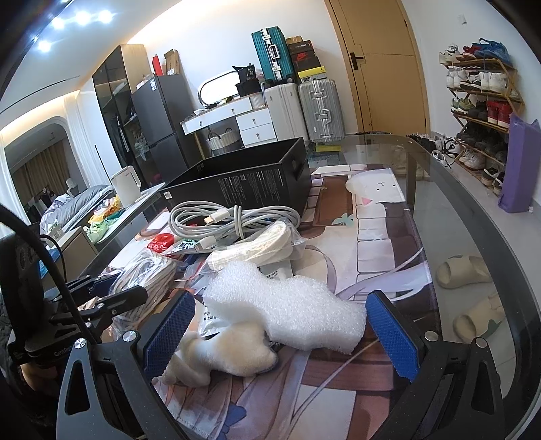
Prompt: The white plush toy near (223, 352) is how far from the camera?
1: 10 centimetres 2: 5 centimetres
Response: 1

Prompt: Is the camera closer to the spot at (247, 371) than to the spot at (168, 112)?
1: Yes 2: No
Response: 1

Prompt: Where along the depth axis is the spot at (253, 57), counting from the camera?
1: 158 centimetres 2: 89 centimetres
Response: 1

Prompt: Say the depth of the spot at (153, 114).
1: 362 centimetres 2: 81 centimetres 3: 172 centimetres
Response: 3

